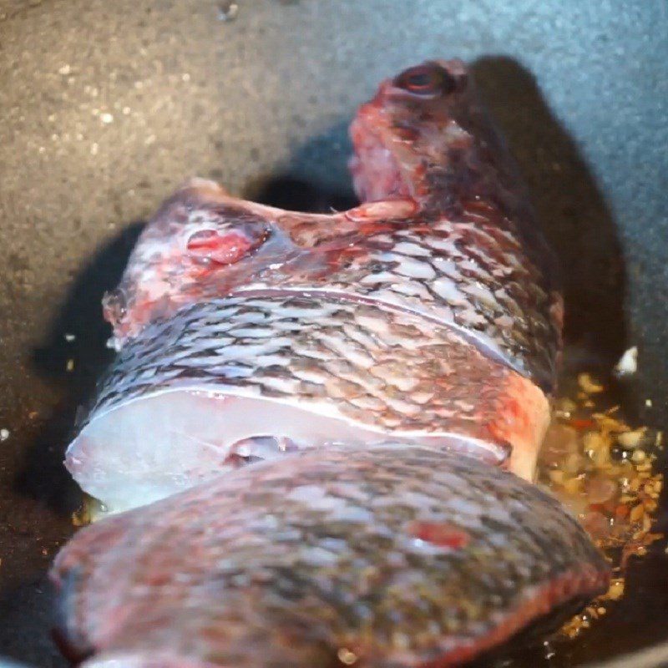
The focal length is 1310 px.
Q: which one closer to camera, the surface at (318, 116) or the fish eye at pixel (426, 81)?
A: the fish eye at pixel (426, 81)
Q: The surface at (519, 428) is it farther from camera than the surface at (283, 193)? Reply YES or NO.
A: NO
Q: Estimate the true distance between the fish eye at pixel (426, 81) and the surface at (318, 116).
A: 64 millimeters
